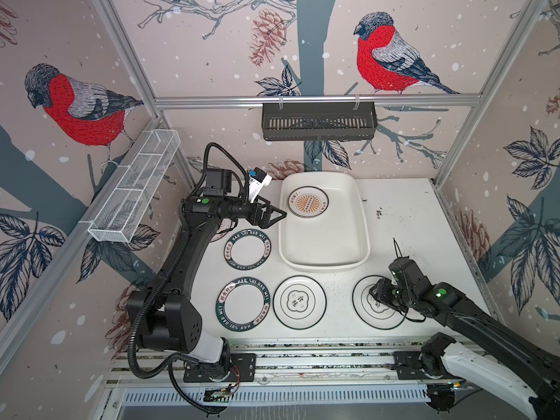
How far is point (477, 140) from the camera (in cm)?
101.3
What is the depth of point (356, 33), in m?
0.815
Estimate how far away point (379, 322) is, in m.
0.822
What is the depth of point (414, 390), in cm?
71.6
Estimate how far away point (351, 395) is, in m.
0.708
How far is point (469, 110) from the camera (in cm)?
98.6
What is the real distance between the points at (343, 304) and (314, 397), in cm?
27.5
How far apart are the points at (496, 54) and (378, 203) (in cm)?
65.1
